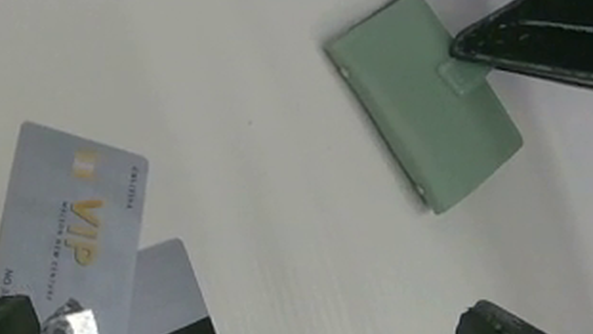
Width of the sage-green card holder please. Measure in inches. -> 4.2
The sage-green card holder and the light-grey credit card at (77,193): which one is nearer to the camera? -> light-grey credit card
